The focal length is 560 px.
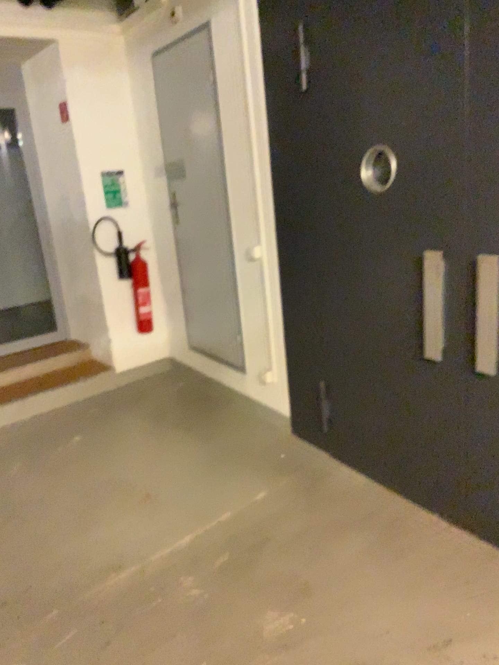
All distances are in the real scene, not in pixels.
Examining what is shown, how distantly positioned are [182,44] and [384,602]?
10.8 ft

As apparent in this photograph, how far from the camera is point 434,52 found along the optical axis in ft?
6.72

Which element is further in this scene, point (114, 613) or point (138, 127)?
point (138, 127)

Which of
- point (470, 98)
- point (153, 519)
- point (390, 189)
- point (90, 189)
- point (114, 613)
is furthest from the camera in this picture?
point (90, 189)

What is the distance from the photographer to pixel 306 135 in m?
2.75

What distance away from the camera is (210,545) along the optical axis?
8.22ft

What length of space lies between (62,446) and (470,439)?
2.49 meters

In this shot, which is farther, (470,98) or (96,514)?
(96,514)

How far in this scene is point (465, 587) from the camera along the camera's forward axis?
2137mm

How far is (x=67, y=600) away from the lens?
2.25 m

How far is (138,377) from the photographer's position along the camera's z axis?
4562mm

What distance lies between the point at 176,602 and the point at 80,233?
10.4 feet

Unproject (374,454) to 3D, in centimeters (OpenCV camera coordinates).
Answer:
(64, 65, 283)

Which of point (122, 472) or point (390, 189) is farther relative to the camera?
point (122, 472)

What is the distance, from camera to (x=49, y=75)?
4203 mm

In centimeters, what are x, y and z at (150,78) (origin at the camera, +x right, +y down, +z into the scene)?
(-70, -178, 404)

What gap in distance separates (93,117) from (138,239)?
97 cm

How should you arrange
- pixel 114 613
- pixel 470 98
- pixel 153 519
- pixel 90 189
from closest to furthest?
1. pixel 470 98
2. pixel 114 613
3. pixel 153 519
4. pixel 90 189

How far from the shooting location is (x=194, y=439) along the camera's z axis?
11.7 ft

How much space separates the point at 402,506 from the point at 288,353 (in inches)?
42.3

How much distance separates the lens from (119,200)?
4.39 meters

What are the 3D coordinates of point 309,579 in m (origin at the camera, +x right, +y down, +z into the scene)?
(0.24, 1.01, 2.24)

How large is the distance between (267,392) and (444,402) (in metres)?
1.47
